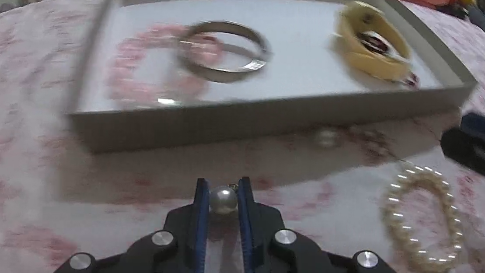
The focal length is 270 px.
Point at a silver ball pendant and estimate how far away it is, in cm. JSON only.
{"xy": [223, 197], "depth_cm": 11.8}
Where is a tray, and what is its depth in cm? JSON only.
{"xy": [305, 87], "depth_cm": 18.4}
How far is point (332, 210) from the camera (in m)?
0.128
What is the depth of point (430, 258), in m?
0.103
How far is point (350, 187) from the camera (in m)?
0.136
